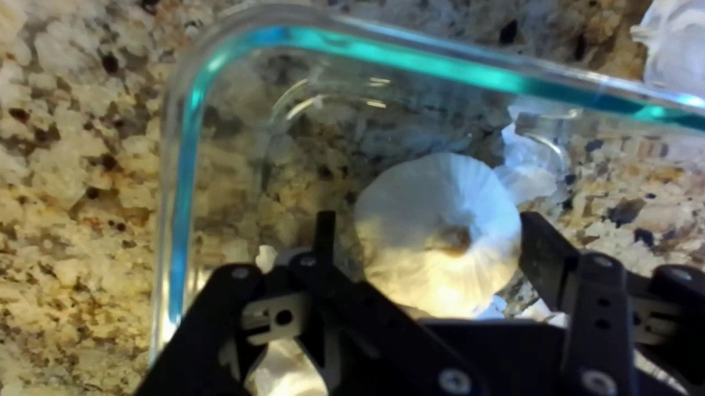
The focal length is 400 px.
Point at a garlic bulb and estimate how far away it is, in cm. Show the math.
Location: (437, 213)
Edges: (364, 254), (520, 221)
Size in the image = sqrt((520 - 364)^2 + (254 - 221)^2) = 159 px
Actual size ≈ 5.8 cm
Distance = focal length * actual size / size in the image = 400 * 5.8 / 159 = 14.6 cm
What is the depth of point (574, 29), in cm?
15.1
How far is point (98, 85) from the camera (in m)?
0.147
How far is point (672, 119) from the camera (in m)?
0.101
